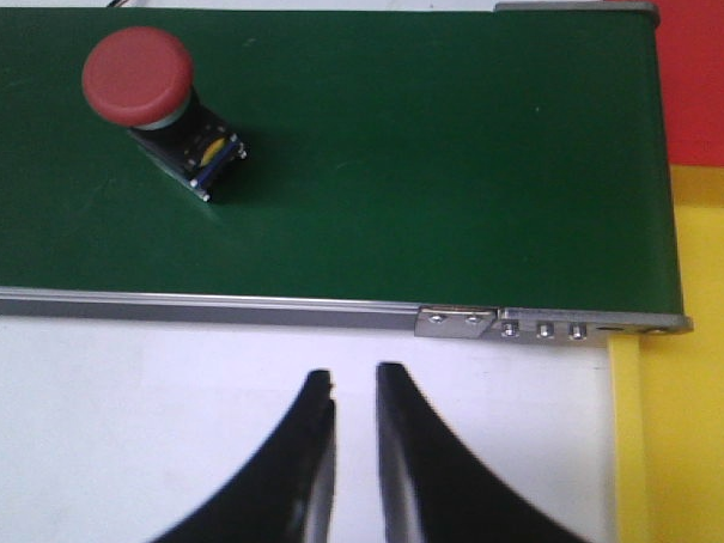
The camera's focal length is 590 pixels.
### Is the surface at x=172, y=457 more than 100mm from where the picture was taken? Write 1 for yes and 0 for no.
1

### I'm trying to tell which is farther from the camera, the surface at x=291, y=297 or the surface at x=653, y=355.
the surface at x=653, y=355

### Give me the depth of the surface at x=546, y=208. Report lengths in mm. Roughly is fine.
261mm

### What's the camera depth reading for the surface at x=417, y=360 in mm? Roughly is fine.
315mm

### Give me the depth of the surface at x=511, y=474. Report lengths in mm. Roughly is fine.
297mm

